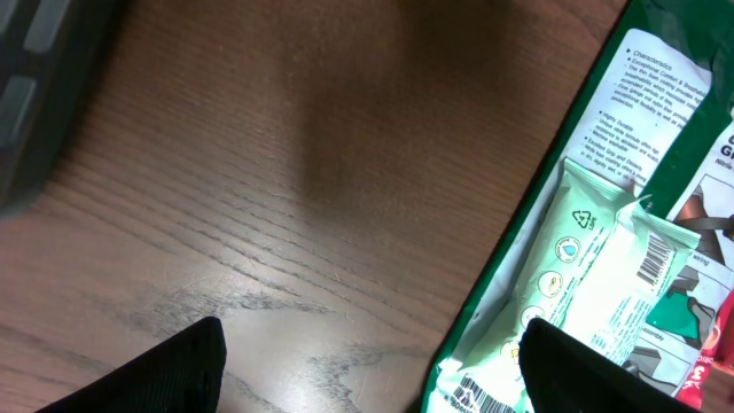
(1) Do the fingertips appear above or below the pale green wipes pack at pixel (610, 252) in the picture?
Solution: below
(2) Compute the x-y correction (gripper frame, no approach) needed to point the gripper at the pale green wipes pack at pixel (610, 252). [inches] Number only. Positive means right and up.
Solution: [4.7, -1.1]
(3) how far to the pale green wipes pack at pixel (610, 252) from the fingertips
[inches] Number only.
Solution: 5.9
